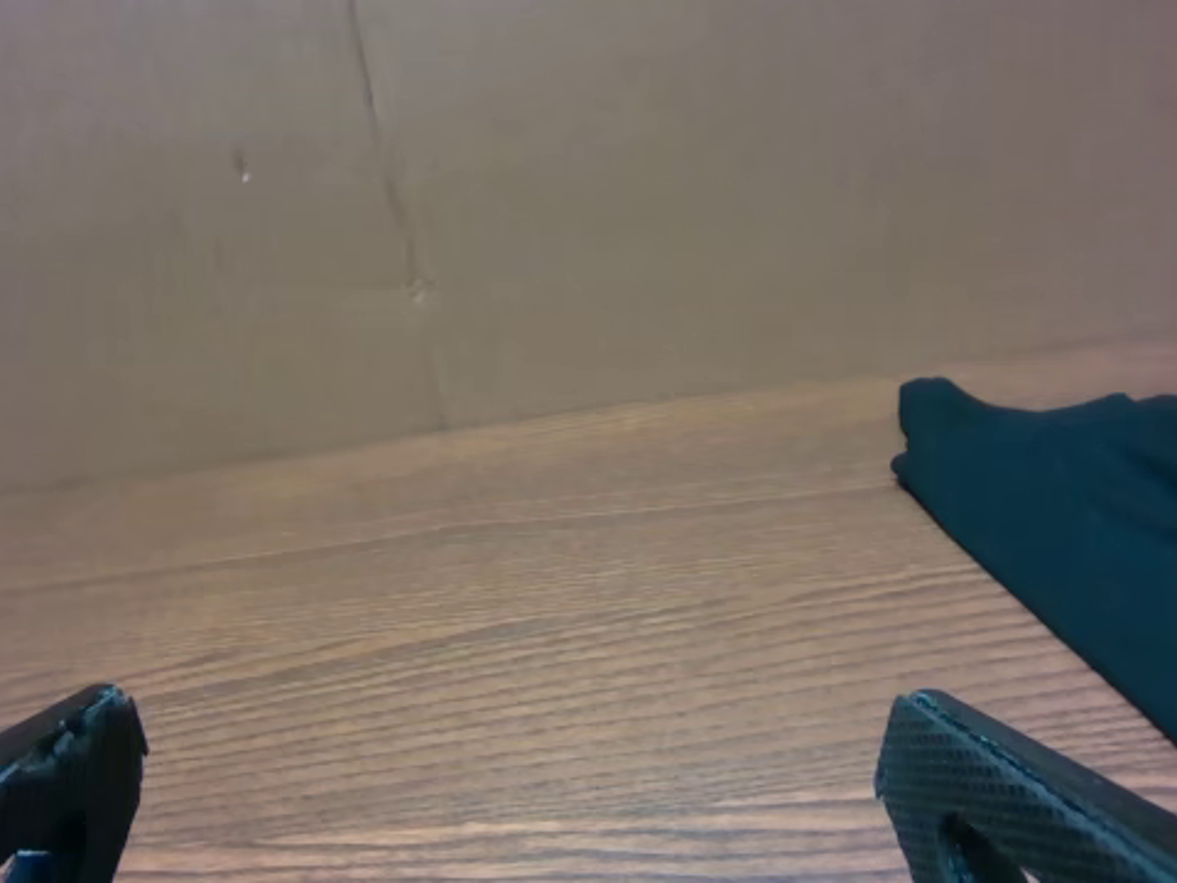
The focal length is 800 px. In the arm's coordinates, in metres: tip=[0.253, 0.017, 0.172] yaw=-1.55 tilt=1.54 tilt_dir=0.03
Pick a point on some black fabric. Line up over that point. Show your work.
Black fabric: pixel (1124, 513)
Spot straight below the gripper: below the picture
Error right in the picture ≈ 0.286 m
Error up in the picture ≈ 0.279 m
Picture right, in the arm's axes = (cos(yaw), sin(yaw)) = (cos(-1.55), sin(-1.55)) = (0.021, -1.000)
Picture up, in the arm's axes = (-sin(yaw), cos(yaw)) = (1.000, 0.021)
Move = error right × picture right + error up × picture up = 0.286 × (0.021, -1.000) + 0.279 × (1.000, 0.021) = (0.285, -0.280) m
Target = tip + move = (0.253, 0.017) + (0.285, -0.280) = (0.538, -0.263) m
Length of the move = √(0.285² + (-0.280)²) = 0.400 m
Lined up already (within 0.02 m)? 0.400 ≥ 0.02, so no
